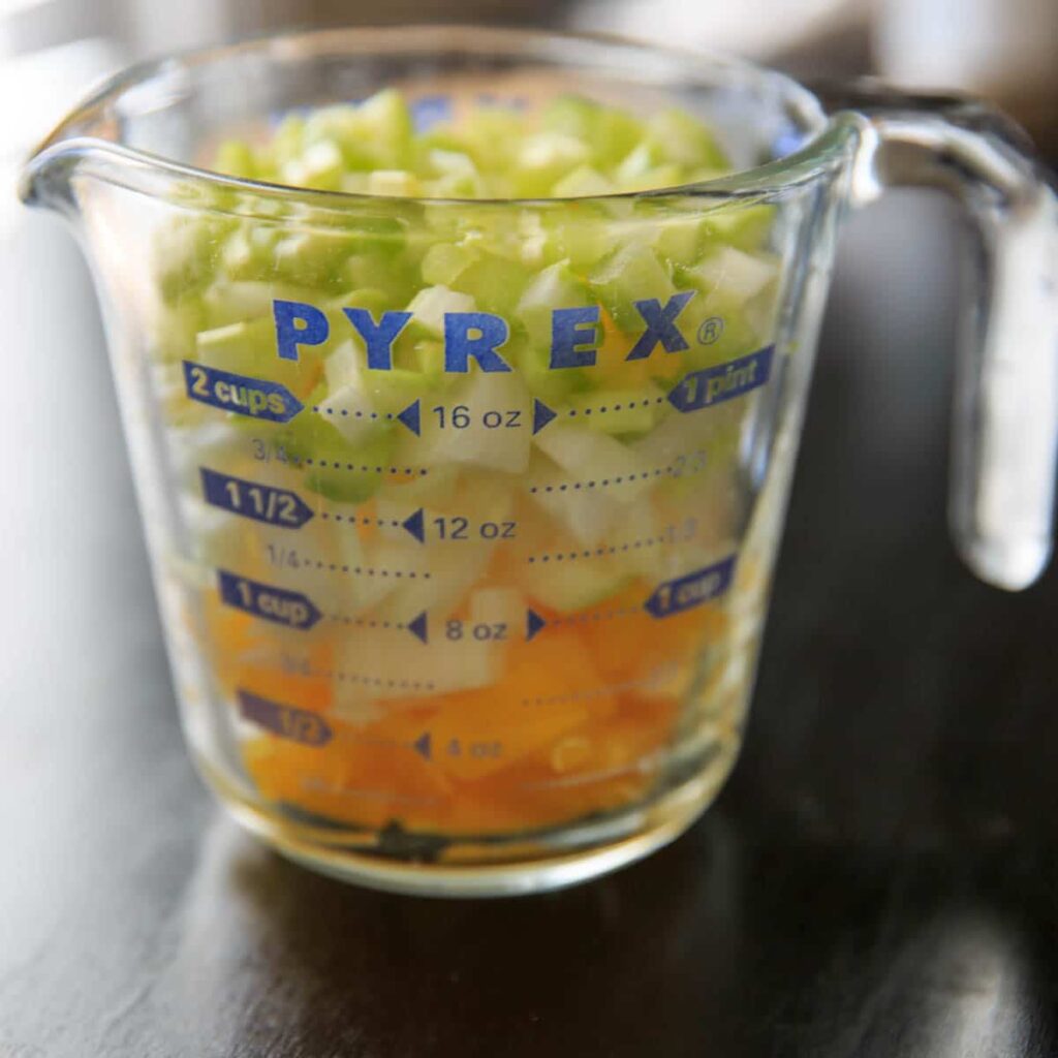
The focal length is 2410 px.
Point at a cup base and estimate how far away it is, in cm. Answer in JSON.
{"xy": [487, 856], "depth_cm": 36.9}
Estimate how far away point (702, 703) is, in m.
0.380
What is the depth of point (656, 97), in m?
0.408
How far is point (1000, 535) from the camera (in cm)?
39.6
